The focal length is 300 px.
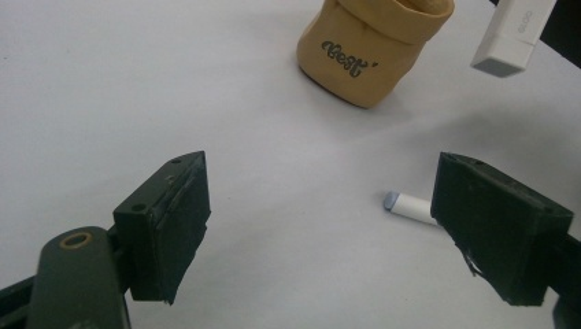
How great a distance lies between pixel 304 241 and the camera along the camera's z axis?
0.152 metres

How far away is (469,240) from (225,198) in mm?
110

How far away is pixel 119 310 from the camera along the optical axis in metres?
0.046

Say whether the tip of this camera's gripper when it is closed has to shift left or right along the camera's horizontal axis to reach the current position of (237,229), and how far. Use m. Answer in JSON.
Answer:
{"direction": "left", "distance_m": 0.036}

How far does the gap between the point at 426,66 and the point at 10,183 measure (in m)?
0.324

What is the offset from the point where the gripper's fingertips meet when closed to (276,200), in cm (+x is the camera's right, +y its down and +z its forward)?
(-1.8, 1.8, 5.0)

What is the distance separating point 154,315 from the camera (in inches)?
4.57

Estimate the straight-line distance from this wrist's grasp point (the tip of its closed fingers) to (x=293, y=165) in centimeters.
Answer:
6.8

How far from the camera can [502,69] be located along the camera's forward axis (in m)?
0.150

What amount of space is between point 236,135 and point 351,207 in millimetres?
81

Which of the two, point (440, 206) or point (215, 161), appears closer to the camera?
point (440, 206)

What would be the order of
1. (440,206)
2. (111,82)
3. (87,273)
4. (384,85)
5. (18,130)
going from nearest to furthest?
(87,273) → (440,206) → (18,130) → (111,82) → (384,85)

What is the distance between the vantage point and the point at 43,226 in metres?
0.124

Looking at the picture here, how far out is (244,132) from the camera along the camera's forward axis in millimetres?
183

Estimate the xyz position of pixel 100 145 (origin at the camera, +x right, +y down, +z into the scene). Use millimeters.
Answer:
(-97, -10, 152)

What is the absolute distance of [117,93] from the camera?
0.568 feet

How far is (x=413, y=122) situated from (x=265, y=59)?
126 mm

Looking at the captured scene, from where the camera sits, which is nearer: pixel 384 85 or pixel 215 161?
pixel 215 161

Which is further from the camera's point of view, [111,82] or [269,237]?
[111,82]

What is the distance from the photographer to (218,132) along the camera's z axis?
177 mm

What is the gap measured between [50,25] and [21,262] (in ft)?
0.510

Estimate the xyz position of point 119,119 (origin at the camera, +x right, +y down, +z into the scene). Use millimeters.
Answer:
(-94, -25, 164)

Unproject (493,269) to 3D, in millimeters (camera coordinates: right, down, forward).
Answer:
(50, 26, 73)

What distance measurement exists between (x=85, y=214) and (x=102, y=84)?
0.276 ft

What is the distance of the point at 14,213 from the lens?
4.87 inches

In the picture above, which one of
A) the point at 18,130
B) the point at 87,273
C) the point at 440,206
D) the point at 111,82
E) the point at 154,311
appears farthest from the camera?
the point at 111,82

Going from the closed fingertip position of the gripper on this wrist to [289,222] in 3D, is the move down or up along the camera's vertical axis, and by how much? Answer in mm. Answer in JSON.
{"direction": "down", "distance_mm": 29}
